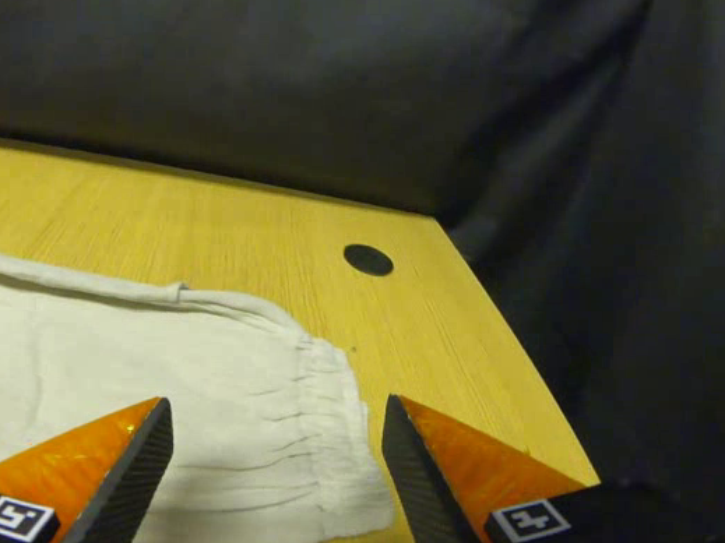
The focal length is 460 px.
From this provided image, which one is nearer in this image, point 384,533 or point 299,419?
point 384,533

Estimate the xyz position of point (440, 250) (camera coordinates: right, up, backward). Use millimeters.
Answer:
(99, 28, -559)

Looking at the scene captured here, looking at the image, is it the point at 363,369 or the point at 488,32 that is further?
the point at 488,32

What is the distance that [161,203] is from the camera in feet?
1.370

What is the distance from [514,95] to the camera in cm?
53.2

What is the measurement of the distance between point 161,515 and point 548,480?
0.168 metres

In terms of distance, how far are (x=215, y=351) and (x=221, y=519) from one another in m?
0.131

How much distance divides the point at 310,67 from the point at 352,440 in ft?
1.340

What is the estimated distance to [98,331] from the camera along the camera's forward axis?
247mm

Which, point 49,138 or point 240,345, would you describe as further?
point 49,138

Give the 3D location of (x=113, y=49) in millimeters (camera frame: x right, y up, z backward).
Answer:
(-252, 261, -357)

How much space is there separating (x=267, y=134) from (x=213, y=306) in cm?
27.2

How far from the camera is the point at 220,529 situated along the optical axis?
0.560 feet

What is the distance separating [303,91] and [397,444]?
16.97 inches

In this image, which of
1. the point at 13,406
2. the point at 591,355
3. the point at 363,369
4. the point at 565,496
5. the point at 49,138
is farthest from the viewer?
the point at 591,355

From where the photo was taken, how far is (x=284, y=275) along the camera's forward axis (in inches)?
15.43

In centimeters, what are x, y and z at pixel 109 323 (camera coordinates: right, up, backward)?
(-16.2, -4.3, -25.7)

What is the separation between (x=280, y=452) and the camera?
0.739 ft

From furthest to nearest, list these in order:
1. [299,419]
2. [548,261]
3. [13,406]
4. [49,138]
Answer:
[548,261] > [49,138] > [299,419] > [13,406]

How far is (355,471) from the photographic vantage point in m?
0.232

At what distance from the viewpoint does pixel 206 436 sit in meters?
0.218

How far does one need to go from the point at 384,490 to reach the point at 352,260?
0.280m

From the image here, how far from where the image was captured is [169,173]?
18.63 inches
